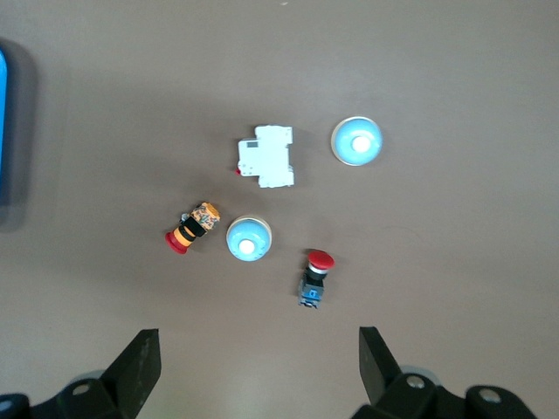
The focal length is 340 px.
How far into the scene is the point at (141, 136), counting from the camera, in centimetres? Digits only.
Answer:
45
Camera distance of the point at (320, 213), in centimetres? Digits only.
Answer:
48
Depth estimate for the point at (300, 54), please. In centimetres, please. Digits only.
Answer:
42
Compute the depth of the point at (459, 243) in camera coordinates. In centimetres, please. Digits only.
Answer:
49
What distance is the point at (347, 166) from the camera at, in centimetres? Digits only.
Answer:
46
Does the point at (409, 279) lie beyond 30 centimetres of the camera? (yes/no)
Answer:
Yes
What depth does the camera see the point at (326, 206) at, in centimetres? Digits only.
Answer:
48
